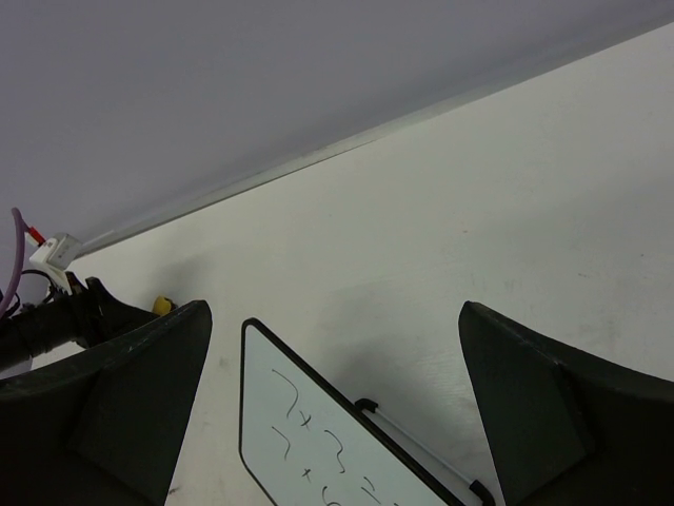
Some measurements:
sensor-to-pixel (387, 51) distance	0.468 m.
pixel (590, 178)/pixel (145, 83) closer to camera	Pixel (590, 178).
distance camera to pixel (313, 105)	0.539 m.
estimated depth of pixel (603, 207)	0.391 m.
